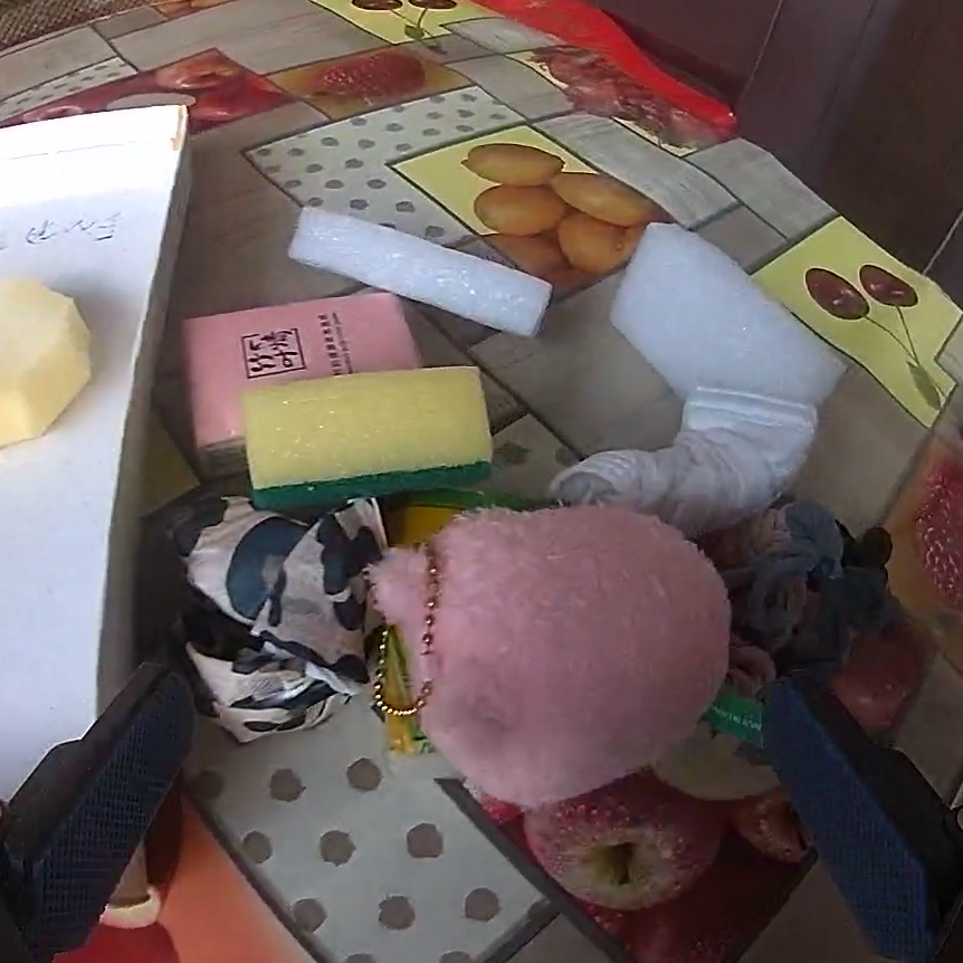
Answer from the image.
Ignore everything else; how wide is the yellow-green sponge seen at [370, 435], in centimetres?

It's about 2.9 centimetres across.

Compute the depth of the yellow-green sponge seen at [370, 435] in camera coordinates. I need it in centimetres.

Maybe 15.8 centimetres.

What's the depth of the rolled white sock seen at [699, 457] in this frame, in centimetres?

It's 19.5 centimetres away.

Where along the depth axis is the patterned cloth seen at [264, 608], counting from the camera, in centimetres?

It's about 14.7 centimetres away.

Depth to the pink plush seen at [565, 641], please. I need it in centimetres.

Estimated at 12.0 centimetres.

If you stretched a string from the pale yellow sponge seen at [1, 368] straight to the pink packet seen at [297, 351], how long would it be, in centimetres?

I'd say 9.8 centimetres.

